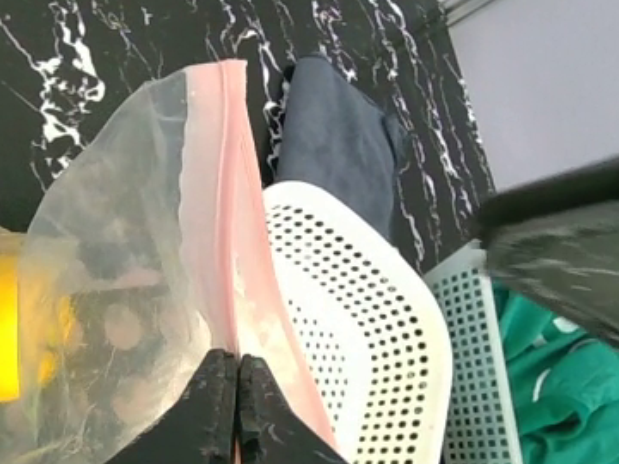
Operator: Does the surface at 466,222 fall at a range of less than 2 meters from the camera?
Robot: yes
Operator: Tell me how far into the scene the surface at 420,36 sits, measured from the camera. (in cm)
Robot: 89.2 centimeters
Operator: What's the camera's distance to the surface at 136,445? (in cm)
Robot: 8.7 centimeters
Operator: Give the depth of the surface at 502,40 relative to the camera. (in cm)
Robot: 96.0 centimeters
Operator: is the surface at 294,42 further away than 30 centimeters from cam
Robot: yes
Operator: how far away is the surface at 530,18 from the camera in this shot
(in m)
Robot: 0.933 meters
